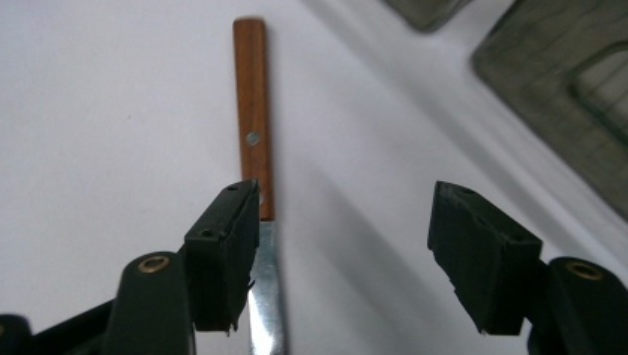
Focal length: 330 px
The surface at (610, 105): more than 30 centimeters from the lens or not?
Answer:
no
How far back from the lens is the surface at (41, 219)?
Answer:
roughly 15.1 centimeters
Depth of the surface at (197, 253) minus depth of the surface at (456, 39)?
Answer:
roughly -9.1 centimeters
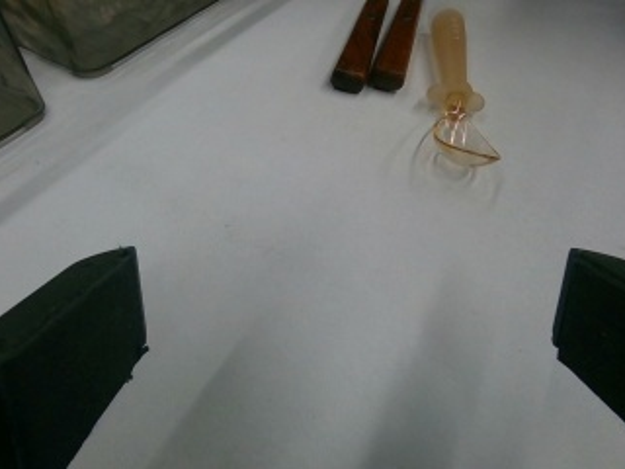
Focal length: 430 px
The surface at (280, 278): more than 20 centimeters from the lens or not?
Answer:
no
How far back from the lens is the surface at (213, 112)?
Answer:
roughly 19.1 centimeters
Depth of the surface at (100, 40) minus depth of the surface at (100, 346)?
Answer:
roughly 11.8 centimeters
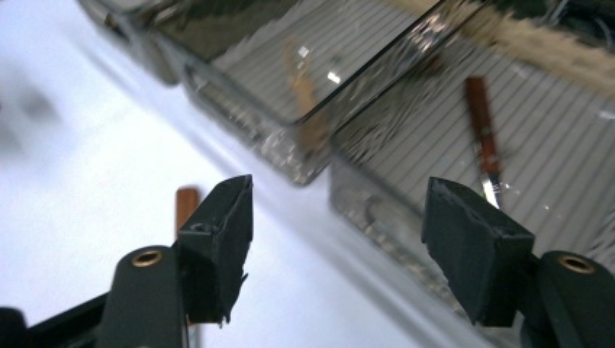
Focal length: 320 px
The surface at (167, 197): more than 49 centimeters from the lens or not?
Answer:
no
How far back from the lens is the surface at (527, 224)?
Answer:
roughly 21.8 centimeters
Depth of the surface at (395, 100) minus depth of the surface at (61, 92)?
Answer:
roughly -10.6 centimeters
